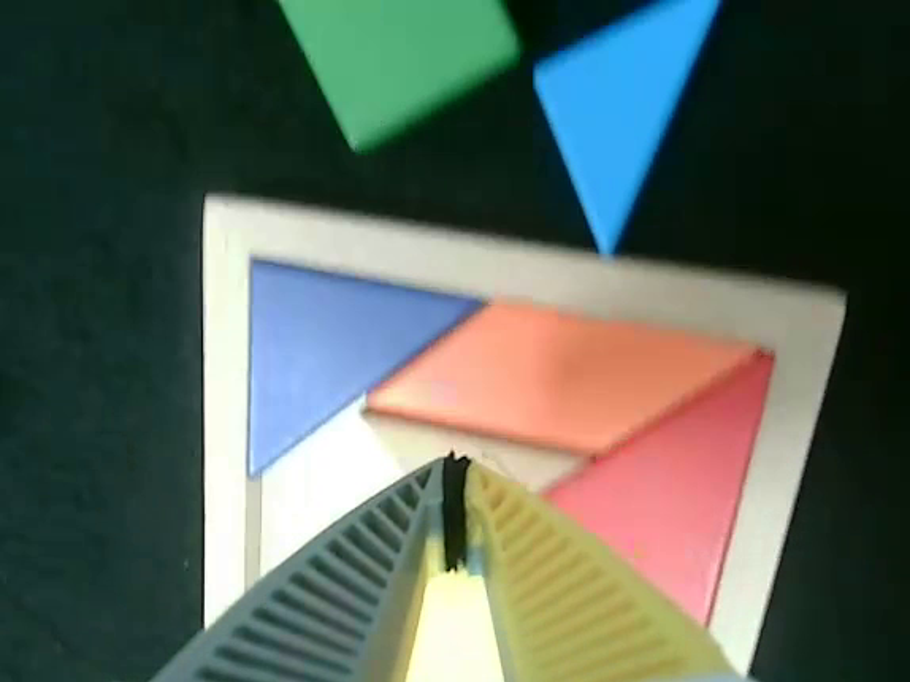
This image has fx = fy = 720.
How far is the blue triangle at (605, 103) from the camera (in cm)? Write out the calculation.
Real size ≈ 2.5 cm
Opposite edges: (535, 73), (666, 129)
Size in the image = √((666 - 535)² + (129 - 73)²) = 142 px
Distance from the camera = focal length · real size / size in the image = 720 · 2.5 / 142 = 12.7 cm
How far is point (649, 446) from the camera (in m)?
0.138
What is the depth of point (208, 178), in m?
0.149
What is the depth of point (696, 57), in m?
0.125
